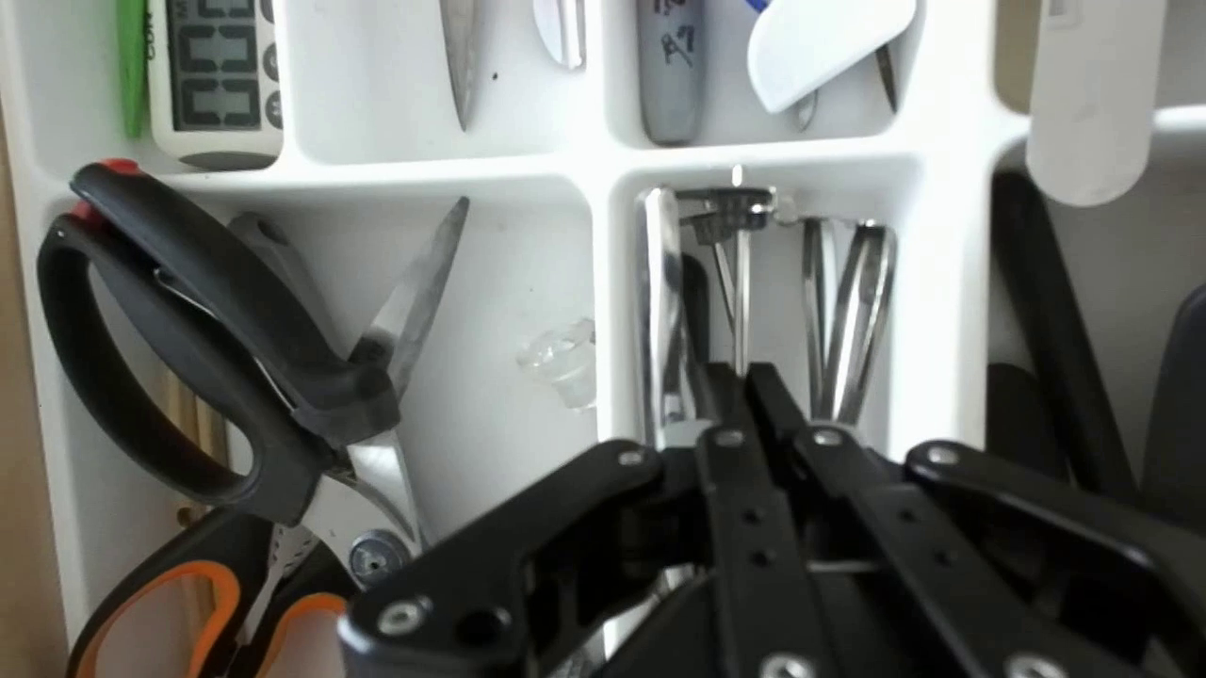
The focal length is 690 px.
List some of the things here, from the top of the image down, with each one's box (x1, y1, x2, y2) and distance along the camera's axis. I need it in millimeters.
white drawer organizer: [0, 0, 1206, 638]; 193 mm
white digital timer: [147, 0, 283, 170]; 235 mm
white plastic scraper: [1026, 0, 1166, 206]; 166 mm
gray marker: [637, 0, 706, 145]; 209 mm
green plastic stick: [117, 0, 148, 139]; 236 mm
black handled scissors: [38, 164, 468, 678]; 199 mm
metal knife blade: [349, 197, 470, 399]; 222 mm
clear plastic piece: [516, 318, 595, 412]; 223 mm

